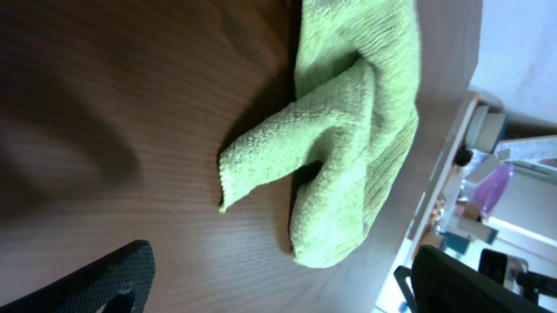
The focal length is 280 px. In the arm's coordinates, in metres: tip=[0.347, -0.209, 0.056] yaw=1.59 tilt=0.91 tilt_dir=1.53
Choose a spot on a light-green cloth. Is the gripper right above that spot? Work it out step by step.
Light-green cloth: pixel (346, 126)
Going straight down, the gripper lands at: (168, 186)
Offset right in the picture ~ 0.099 m
Offset up in the picture ~ 0.008 m
Picture right, in the arm's axes = (cos(yaw), sin(yaw)) = (cos(1.59), sin(1.59)) = (-0.019, 1.000)
Picture up, in the arm's axes = (-sin(yaw), cos(yaw)) = (-1.000, -0.019)
Move = offset right * picture right + offset up * picture up = 0.099 * (-0.019, 1.000) + 0.008 * (-1.000, -0.019) = (-0.010, 0.099) m
Target = tip + move = (0.347, -0.209) + (-0.010, 0.099) = (0.337, -0.110) m
Distance to move = sqrt((-0.010)**2 + 0.099**2) = 0.100 m
Lined up (within 0.02 m)? 0.100 >= 0.02, so no
